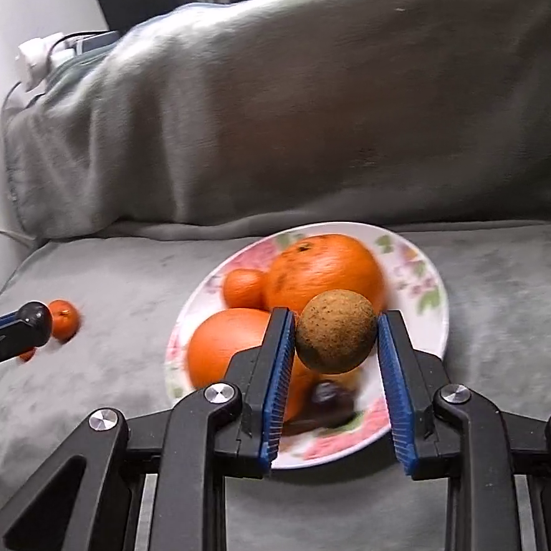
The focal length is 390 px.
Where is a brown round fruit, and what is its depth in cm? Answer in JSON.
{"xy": [336, 332], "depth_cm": 12.2}
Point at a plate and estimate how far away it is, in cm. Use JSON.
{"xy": [417, 279], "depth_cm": 23.1}
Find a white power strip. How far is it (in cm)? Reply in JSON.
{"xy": [37, 58], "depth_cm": 32.4}
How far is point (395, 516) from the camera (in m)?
0.144
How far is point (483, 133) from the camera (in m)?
0.246
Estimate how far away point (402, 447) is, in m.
0.072
